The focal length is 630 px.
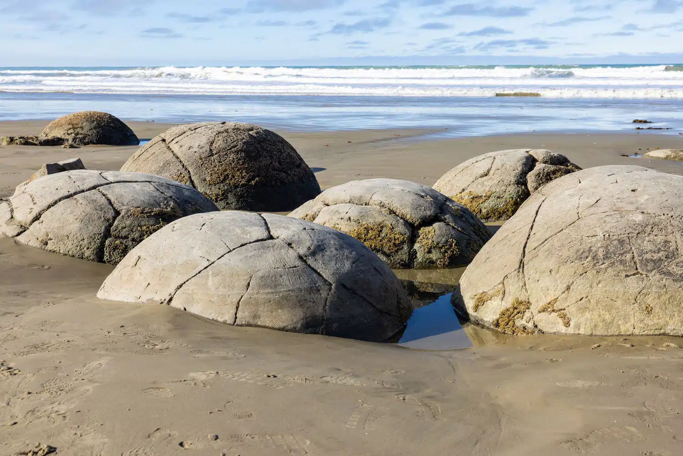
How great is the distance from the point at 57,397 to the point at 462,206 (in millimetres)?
4576

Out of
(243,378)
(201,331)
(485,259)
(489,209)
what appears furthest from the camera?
(489,209)

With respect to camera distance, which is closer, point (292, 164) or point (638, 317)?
point (638, 317)

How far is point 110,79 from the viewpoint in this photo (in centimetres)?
4828

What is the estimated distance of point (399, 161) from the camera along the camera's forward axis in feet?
37.9

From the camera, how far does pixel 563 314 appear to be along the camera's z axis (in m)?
3.96

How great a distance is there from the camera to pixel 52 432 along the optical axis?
2.40 metres

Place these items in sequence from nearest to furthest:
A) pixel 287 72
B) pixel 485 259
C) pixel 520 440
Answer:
pixel 520 440
pixel 485 259
pixel 287 72

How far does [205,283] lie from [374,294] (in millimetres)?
1109

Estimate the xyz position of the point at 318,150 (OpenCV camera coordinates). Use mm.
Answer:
(-492, -1634, 13180)

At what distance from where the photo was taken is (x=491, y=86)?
3531 cm

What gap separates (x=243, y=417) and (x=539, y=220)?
9.27 ft

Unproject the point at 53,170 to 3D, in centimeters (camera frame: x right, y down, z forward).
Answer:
(-351, -70, 768)

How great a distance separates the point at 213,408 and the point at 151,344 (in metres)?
0.88

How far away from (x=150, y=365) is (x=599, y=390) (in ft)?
7.04

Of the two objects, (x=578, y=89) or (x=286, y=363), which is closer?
(x=286, y=363)

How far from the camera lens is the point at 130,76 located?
169 feet

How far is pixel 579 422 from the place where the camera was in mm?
2629

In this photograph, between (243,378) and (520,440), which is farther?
(243,378)

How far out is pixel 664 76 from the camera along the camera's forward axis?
3994 centimetres

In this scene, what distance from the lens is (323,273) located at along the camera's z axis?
4020mm

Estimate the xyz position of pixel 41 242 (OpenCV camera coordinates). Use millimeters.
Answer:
(-2608, 123, 5453)

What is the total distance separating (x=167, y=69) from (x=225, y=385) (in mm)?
56271
